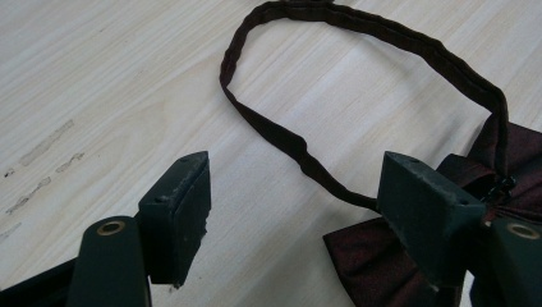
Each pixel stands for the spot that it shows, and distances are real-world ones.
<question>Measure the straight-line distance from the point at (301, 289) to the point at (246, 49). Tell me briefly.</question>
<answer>~0.147 m</answer>
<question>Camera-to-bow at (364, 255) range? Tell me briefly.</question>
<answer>Looks like 0.126 m.</answer>
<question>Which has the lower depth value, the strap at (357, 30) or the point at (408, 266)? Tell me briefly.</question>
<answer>Going with the point at (408, 266).</answer>
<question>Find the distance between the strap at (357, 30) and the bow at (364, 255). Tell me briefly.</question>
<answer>Looks like 0.137 m.</answer>
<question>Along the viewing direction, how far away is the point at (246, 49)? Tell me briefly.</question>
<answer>0.184 m from the camera.</answer>
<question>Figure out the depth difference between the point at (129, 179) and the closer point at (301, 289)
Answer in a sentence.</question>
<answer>It's 0.028 m farther away.</answer>
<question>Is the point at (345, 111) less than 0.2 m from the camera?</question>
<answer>yes</answer>
